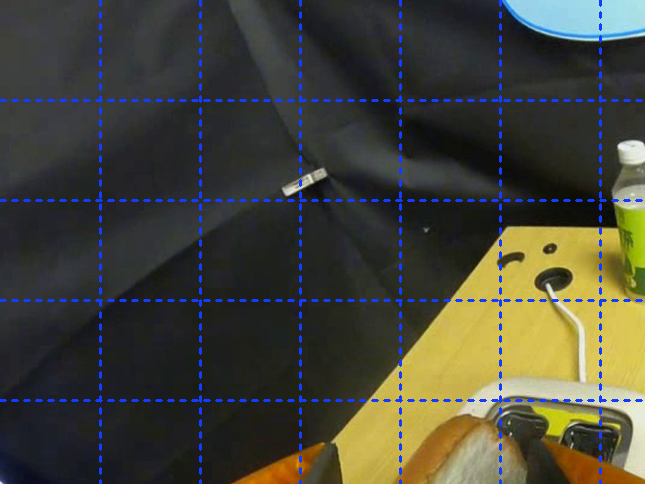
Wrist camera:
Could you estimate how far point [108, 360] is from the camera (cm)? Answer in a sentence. Measured from the camera, point [108, 360] is 70.9 centimeters away.
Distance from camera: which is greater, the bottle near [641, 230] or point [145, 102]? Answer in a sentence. In terms of distance to the camera, between the bottle near [641, 230] and point [145, 102] the larger belongs to point [145, 102].
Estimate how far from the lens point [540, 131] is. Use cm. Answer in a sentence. The camera depth at point [540, 131] is 54.2 centimeters.
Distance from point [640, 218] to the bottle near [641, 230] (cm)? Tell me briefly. Straight-line distance, the bottle near [641, 230] to point [640, 218]: 1.7 centimeters.
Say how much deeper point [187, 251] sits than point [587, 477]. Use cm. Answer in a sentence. The extra depth of point [187, 251] over point [587, 477] is 72.6 centimeters.
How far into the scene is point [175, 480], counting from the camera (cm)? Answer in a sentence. The z-distance from the camera to point [175, 480] is 72.0 centimeters.
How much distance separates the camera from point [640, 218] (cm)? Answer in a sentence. The camera depth at point [640, 218] is 32.1 centimeters.
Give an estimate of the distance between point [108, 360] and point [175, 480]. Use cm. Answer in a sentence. In the real scene, point [108, 360] and point [175, 480] are separated by 35.3 centimeters, point to point.
